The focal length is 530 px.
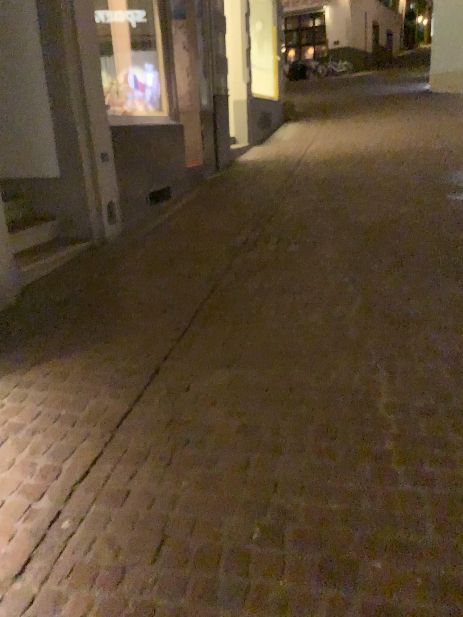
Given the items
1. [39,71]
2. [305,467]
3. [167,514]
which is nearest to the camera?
[167,514]

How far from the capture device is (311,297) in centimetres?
335

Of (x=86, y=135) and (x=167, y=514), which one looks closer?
(x=167, y=514)

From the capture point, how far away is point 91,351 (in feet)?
9.41

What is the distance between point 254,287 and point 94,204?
1.72 m

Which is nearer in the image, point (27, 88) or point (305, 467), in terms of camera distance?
point (305, 467)

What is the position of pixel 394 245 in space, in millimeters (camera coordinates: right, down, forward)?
(1277, -490, 4133)

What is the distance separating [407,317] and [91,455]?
1872mm

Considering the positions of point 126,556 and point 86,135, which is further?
point 86,135

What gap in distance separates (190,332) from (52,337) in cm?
79

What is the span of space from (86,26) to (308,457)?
375 centimetres

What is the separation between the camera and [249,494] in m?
1.84

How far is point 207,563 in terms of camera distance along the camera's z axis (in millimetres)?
1595

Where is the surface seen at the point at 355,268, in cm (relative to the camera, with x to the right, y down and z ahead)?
(89, -29, 378)

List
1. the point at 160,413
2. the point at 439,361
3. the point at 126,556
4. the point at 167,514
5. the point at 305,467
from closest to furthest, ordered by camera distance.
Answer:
the point at 126,556 → the point at 167,514 → the point at 305,467 → the point at 160,413 → the point at 439,361

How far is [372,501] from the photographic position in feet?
5.78

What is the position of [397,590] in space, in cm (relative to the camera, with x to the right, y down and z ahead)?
(45, 77, 146)

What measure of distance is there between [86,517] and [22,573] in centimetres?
26

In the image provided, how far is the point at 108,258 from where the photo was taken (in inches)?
168

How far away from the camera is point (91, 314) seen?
3287mm

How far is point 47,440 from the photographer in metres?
2.20

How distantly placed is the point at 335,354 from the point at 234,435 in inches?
31.1

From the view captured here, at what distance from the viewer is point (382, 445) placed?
2.02 m
